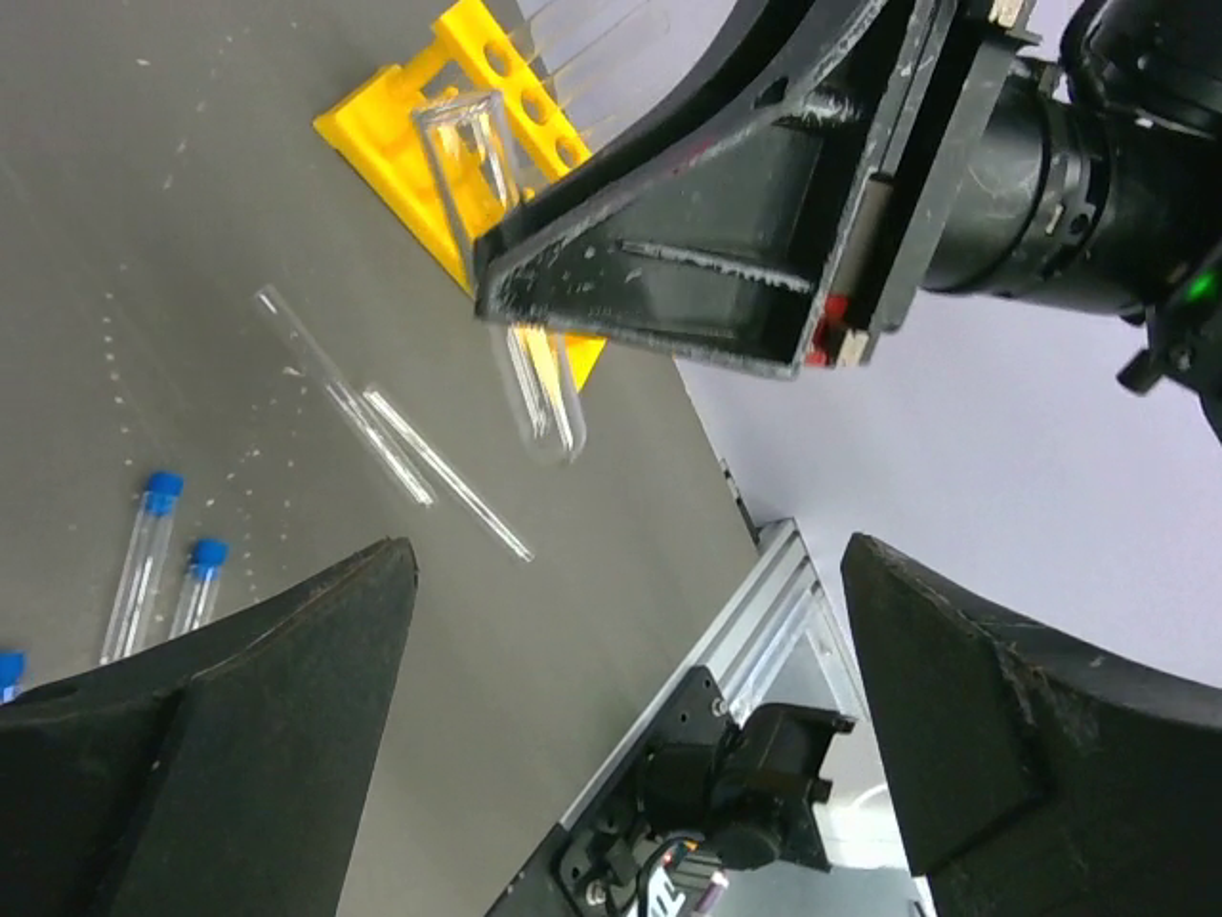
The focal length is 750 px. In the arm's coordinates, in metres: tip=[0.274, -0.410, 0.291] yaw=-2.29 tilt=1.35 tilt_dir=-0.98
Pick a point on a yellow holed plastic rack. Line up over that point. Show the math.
Yellow holed plastic rack: pixel (371, 132)
Going straight down, the gripper lands at: (163, 654)
Offset right in the picture ≈ 0.042 m
Offset up in the picture ≈ 0.303 m
Picture right, in the arm's axes = (cos(yaw), sin(yaw)) = (cos(-2.29), sin(-2.29)) = (-0.659, -0.752)
Picture up, in the arm's axes = (-sin(yaw), cos(yaw)) = (0.752, -0.659)
Move = offset right × picture right + offset up × picture up = 0.042 × (-0.659, -0.752) + 0.303 × (0.752, -0.659) = (0.200, -0.231) m
Target = tip + move = (0.274, -0.410) + (0.200, -0.231) = (0.474, -0.641) m
Distance to move = √(0.200² + (-0.231)²) = 0.306 m
Lined up before the move (within 0.02 m)? 0.306 ≥ 0.02, so no
